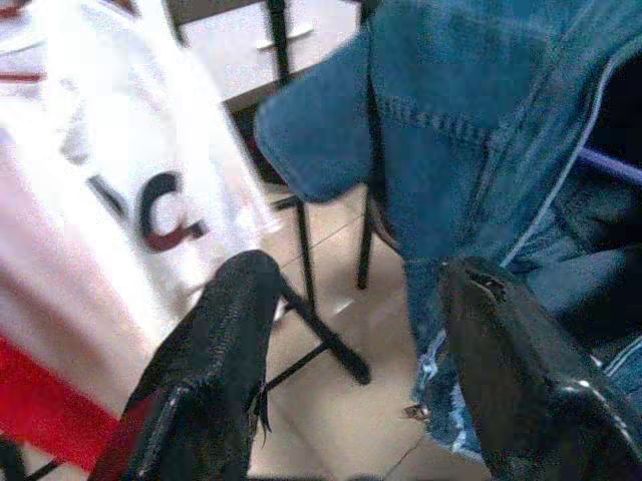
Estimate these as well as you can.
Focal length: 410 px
Say the depth of the point at column 523, row 230.
=> 9.4 inches.
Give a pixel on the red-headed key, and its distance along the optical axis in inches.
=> This image doesn't seem to have a red-headed key in it.
Do you have the jacket in sight? Yes or no?
=> Yes.
